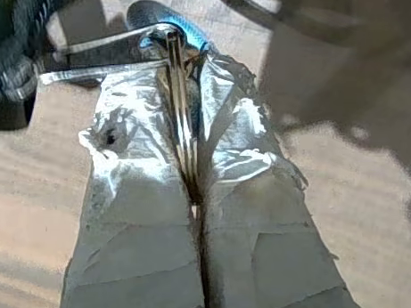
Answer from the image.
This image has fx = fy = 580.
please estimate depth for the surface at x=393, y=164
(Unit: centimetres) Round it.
28 cm.
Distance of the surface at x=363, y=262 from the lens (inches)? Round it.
12 in.
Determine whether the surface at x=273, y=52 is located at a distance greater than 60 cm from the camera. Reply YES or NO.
NO.
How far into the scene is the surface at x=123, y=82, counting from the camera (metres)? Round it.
0.10 m.
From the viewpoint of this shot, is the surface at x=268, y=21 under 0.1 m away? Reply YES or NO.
NO.
